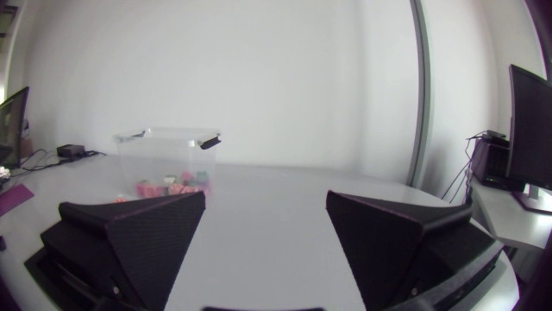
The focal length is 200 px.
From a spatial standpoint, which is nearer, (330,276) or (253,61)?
(330,276)

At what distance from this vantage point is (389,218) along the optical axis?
52mm

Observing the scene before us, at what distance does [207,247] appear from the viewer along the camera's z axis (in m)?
0.313

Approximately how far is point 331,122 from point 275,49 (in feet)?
1.235

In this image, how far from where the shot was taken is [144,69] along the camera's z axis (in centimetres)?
74.4

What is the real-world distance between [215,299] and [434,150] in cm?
116.5

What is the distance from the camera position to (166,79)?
75.5 cm

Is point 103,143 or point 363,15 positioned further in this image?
point 103,143

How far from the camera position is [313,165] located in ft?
2.691

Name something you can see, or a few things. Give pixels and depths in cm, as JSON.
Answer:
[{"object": "container", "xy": [168, 155], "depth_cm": 39.6}]

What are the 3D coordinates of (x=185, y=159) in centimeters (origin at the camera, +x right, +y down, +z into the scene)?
(-17.5, 2.9, 39.3)

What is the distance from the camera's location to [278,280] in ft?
0.810

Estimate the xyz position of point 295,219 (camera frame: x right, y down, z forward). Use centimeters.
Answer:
(6.2, 16.8, 42.1)

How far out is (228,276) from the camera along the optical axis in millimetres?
250

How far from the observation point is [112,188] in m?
0.477

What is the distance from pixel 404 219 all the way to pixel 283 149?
0.766 m

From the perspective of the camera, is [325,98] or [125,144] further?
[325,98]

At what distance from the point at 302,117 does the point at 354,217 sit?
731 millimetres
